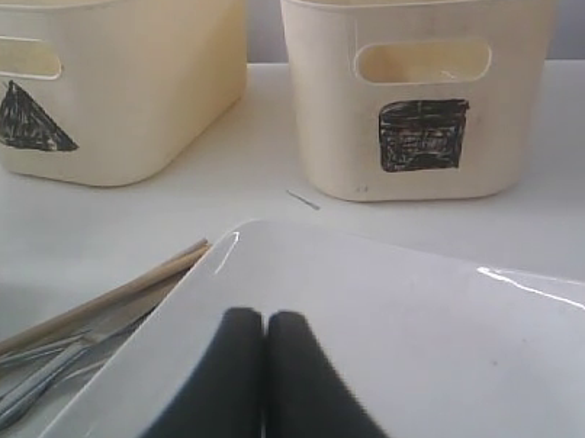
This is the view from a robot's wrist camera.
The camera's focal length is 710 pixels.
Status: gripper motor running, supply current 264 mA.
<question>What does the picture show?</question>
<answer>Two cream bins with black scribbled marks stand on a white surface, behind a pale flat tray-like object with some thin sticks and metal utensils beside it.</answer>
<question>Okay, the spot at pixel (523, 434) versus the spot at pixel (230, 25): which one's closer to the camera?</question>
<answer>The spot at pixel (523, 434).</answer>
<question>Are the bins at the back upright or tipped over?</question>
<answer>They are standing upright.</answer>
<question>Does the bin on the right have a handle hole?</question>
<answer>Yes, it does.</answer>
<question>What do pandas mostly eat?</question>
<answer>Bamboo.</answer>
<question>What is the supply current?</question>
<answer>The supply current is 264 mA.</answer>
